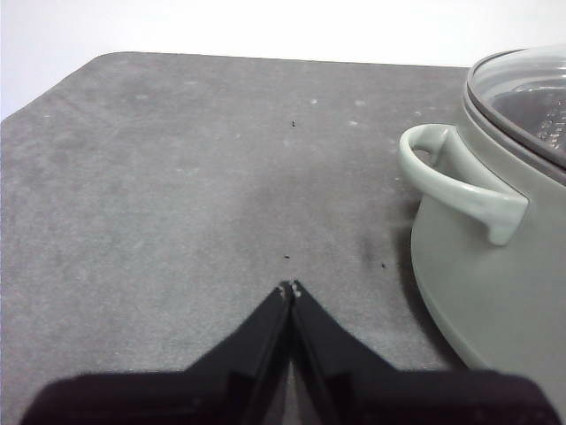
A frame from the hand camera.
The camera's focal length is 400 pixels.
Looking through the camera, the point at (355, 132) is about 19.0 inches away.
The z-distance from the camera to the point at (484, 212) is 6.9 inches.
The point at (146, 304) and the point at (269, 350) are 7.8 inches apart.
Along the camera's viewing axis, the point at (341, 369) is 3.1 inches out.
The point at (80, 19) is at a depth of 27.3 inches.
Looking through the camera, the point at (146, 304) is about 10.3 inches away.
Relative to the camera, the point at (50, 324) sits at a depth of 9.7 inches.
